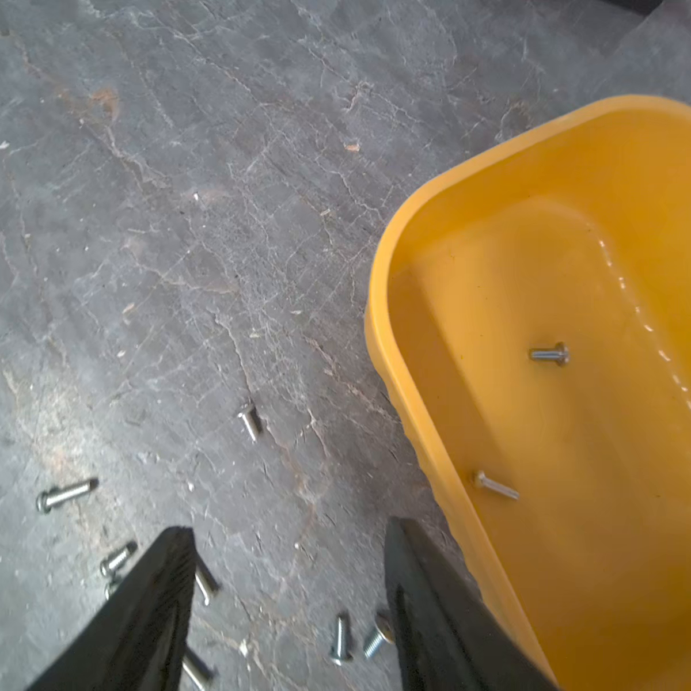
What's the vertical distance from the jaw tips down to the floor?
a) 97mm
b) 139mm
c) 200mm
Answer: a)
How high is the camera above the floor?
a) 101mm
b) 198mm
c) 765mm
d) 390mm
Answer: b)
